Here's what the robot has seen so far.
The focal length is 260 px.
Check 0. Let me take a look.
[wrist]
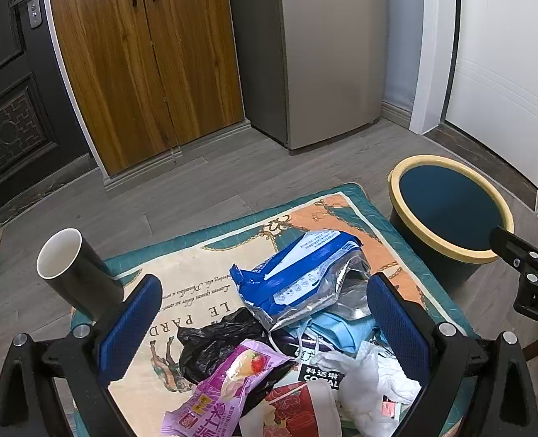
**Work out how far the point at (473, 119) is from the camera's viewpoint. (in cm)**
96.0 centimetres

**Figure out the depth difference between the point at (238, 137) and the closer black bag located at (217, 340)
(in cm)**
80.4 centimetres

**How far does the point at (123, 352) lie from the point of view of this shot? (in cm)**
6.6 centimetres

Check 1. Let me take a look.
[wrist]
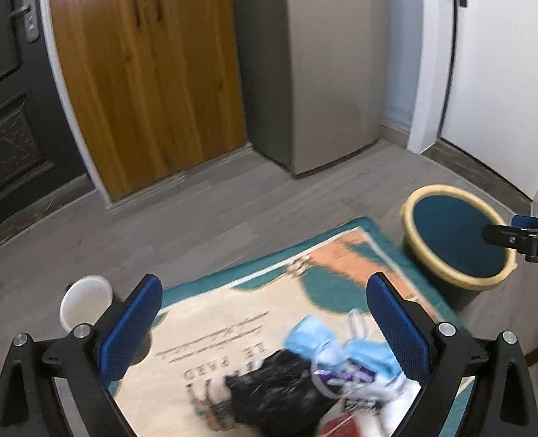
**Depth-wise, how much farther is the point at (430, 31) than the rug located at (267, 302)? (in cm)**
33.0 centimetres

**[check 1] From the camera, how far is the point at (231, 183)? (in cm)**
96.9 centimetres

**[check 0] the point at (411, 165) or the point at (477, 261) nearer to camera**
the point at (477, 261)

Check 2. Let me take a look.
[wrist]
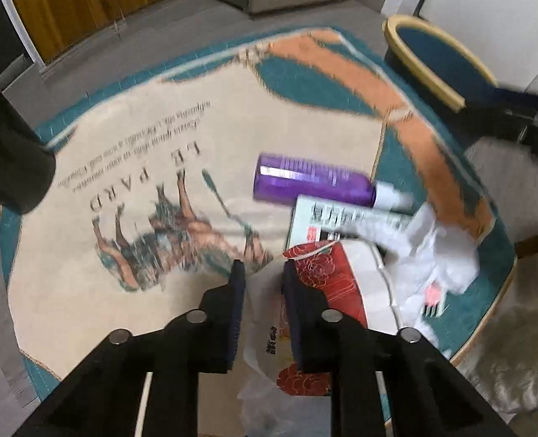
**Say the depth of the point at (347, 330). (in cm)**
7.2 centimetres

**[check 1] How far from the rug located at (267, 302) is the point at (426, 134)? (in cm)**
116.4 centimetres

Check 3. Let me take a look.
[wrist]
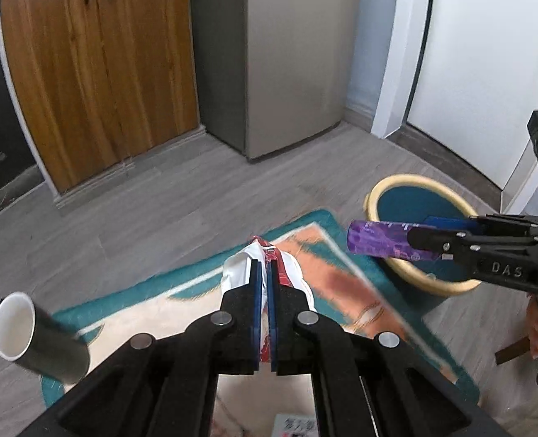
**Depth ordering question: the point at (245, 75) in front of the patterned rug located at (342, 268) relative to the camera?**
no

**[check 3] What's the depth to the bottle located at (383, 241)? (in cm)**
20.6 centimetres

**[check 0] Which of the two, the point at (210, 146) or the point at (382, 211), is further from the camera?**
the point at (210, 146)

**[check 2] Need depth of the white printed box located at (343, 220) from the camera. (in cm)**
16.6 centimetres

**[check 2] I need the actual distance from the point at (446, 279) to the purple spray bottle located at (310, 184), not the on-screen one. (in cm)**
12.4 centimetres

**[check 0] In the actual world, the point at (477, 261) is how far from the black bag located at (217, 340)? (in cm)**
35.2 centimetres

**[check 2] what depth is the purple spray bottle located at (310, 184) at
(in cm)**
17.6 centimetres

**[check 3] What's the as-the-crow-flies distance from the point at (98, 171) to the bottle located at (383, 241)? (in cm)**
86.7 centimetres

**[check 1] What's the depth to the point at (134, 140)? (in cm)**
73.1 centimetres

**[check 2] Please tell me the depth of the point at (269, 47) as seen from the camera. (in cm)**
25.4 centimetres

